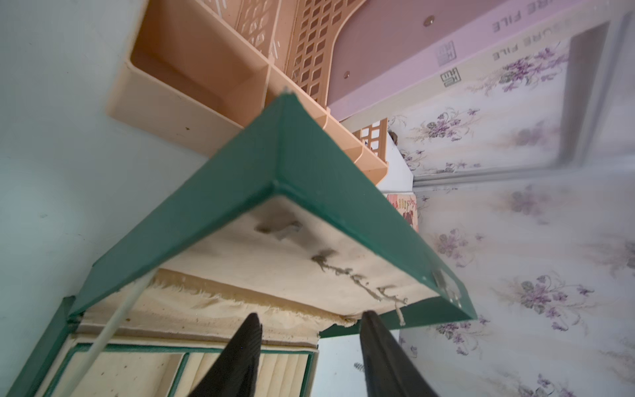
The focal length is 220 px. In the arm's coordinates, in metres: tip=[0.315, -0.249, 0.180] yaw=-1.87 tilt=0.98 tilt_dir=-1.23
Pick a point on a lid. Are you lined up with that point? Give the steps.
Lid: pixel (240, 192)
Spot straight below the gripper: (221, 282)
Gap right in the picture ≈ -0.050 m, ignoring height (the point only appears right of the landing spot because of the viewpoint)
Gap up in the picture ≈ 0.049 m
Picture right, in the arm's axes = (cos(yaw), sin(yaw)) = (cos(-1.87), sin(-1.87)) = (-0.295, -0.956)
Picture up, in the arm's axes = (-sin(yaw), cos(yaw)) = (0.956, -0.295)
Move = gap right · picture right + gap up · picture up = -0.050 · (-0.295, -0.956) + 0.049 · (0.956, -0.295) = (0.062, 0.033) m
Goal = tip + move = (0.315, -0.249) + (0.062, 0.033) = (0.377, -0.216) m
Length of the move = √(0.062² + 0.033²) = 0.070 m
Lined up (within 0.02 m)? 0.070 ≥ 0.02, so no
